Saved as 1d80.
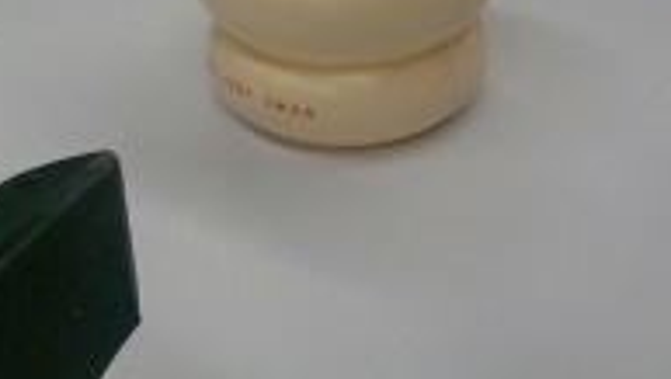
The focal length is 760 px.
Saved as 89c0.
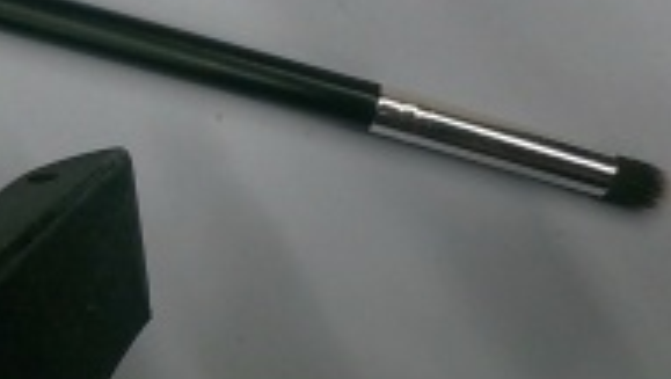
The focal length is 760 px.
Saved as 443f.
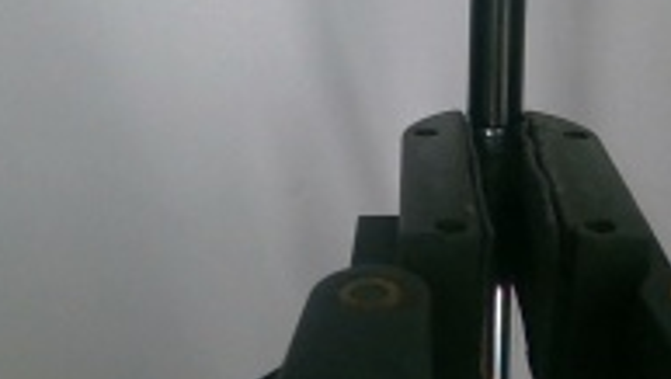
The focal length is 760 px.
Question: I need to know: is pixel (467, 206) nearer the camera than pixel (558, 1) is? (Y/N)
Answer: Y

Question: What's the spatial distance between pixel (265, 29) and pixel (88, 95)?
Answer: approximately 3.7 cm

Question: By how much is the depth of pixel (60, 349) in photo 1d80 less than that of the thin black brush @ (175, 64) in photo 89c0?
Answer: 4.0 cm

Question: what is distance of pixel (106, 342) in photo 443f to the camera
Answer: approximately 16.2 cm

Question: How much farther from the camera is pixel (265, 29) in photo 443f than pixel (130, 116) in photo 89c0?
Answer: 2.9 cm

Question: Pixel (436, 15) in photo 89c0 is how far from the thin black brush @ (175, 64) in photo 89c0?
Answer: approximately 4.3 cm

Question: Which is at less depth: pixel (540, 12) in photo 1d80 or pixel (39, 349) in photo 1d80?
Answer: pixel (39, 349) in photo 1d80

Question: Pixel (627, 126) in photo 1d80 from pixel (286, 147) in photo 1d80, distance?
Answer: approximately 12.4 cm

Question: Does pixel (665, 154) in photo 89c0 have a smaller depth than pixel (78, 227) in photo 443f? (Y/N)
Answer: Y

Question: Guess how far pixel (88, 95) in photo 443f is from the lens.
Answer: approximately 15.4 cm

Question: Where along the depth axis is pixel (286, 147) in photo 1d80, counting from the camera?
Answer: approximately 26.5 cm

